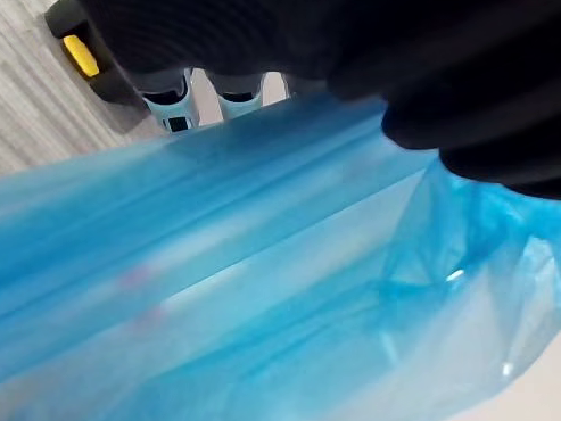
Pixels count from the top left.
Which lies at the greater depth: pixel (x=174, y=52) or pixel (x=51, y=147)?
A) pixel (x=174, y=52)
B) pixel (x=51, y=147)
-> B
Please report the distance between the lens and pixel (x=183, y=98).
A) 0.067 m
B) 0.113 m
-> B
Depth to pixel (x=535, y=170), please.
A) 0.035 m
B) 0.052 m
-> B
What's the distance to pixel (x=277, y=137) from the camera position?
A) 0.484 m
B) 0.112 m
C) 0.233 m
D) 0.054 m
-> B
What depth does the camera see pixel (x=69, y=137) at?
A) 1.025 m
B) 2.444 m
C) 0.663 m
D) 1.582 m
-> A
So how far away from us is pixel (x=180, y=150) in this picture?
A) 0.231 m
B) 0.145 m
-> B
Say how far pixel (x=277, y=137) is from pixel (x=69, y=137).
A) 3.883 m
B) 2.058 m
C) 1.091 m
D) 7.326 m
-> C
